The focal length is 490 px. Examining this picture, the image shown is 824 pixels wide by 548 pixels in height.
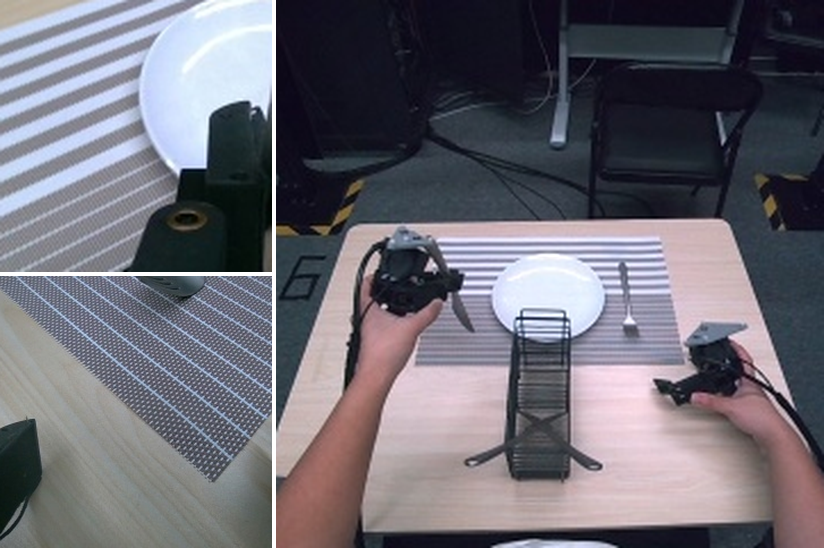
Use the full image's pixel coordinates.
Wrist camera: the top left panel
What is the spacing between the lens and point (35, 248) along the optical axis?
0.299m

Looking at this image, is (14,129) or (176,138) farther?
(14,129)

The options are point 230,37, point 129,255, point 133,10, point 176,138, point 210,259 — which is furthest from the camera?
point 133,10

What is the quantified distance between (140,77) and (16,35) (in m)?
0.115

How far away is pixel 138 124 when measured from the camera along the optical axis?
1.112 ft

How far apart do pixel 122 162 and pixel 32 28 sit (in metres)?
0.144

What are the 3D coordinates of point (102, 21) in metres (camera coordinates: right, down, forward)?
(-0.025, -0.091, 0.396)

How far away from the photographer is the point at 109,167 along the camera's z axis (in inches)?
12.72

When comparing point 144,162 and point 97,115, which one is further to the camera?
point 97,115

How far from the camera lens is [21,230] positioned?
0.306 meters

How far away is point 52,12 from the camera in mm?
407

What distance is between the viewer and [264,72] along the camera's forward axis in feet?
1.138

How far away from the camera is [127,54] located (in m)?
0.374

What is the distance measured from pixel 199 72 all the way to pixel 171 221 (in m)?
0.287

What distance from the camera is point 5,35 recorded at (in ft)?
1.302

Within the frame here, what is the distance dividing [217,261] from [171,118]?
26.7 centimetres

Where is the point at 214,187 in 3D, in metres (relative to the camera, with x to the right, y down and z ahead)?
(0.013, 0.008, 0.079)

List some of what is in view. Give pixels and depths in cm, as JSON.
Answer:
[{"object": "white plate", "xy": [205, 77], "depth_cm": 34.8}]
